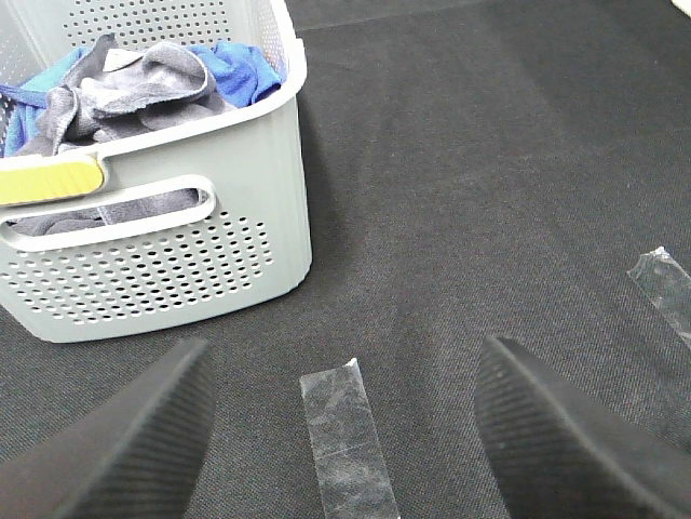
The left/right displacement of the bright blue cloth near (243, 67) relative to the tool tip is 0.089 meters left.
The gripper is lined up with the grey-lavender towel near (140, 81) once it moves 0.171 meters left and 0.032 meters up.
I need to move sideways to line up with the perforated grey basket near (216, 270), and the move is 0.087 meters left.
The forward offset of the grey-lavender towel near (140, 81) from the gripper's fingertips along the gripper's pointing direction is 0.384 meters.
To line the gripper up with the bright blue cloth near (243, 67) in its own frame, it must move 0.041 meters up.
